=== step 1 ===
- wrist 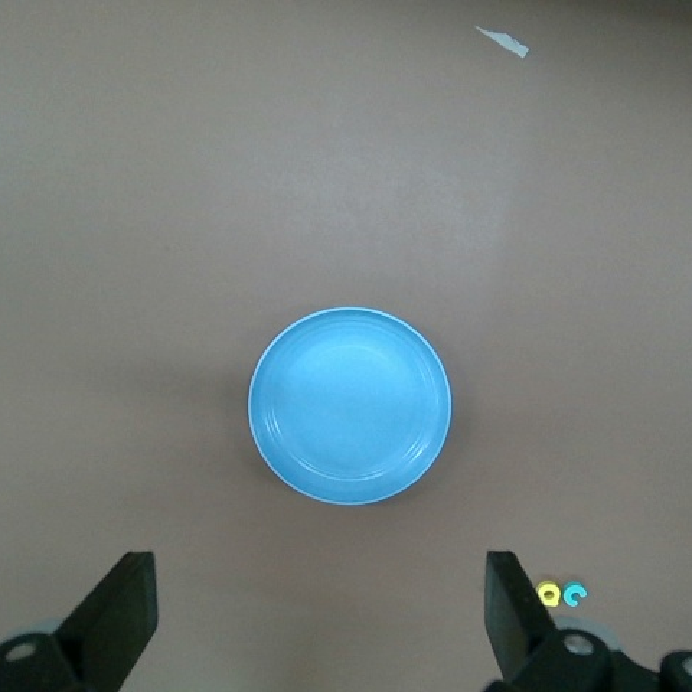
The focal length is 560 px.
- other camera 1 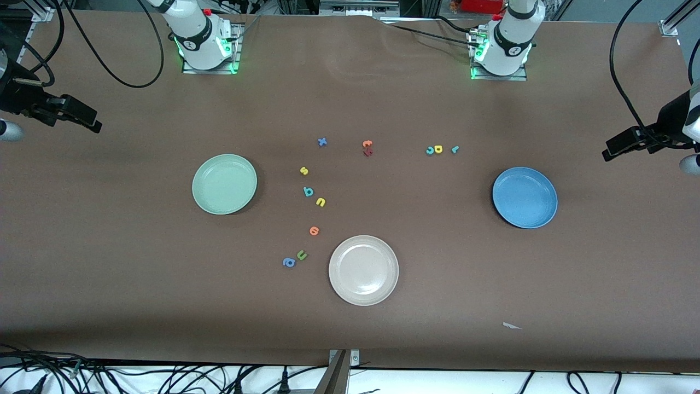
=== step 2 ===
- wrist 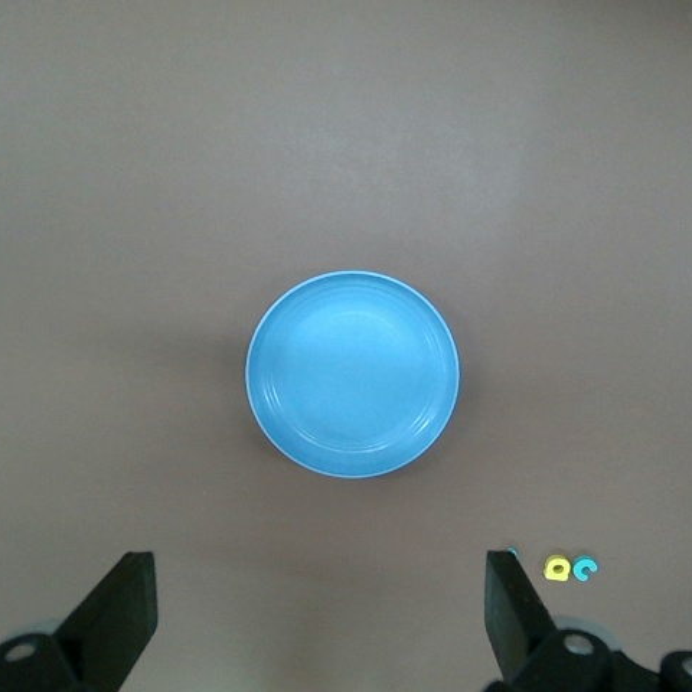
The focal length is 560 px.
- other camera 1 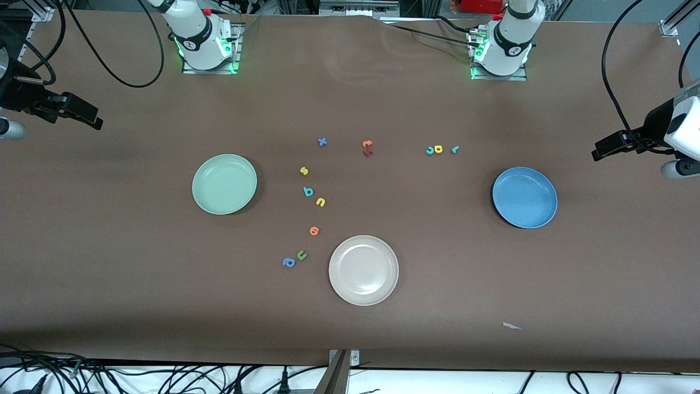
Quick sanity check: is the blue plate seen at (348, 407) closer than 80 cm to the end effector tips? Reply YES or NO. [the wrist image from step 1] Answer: YES.
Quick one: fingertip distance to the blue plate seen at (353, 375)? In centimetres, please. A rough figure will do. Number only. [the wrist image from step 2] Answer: 38
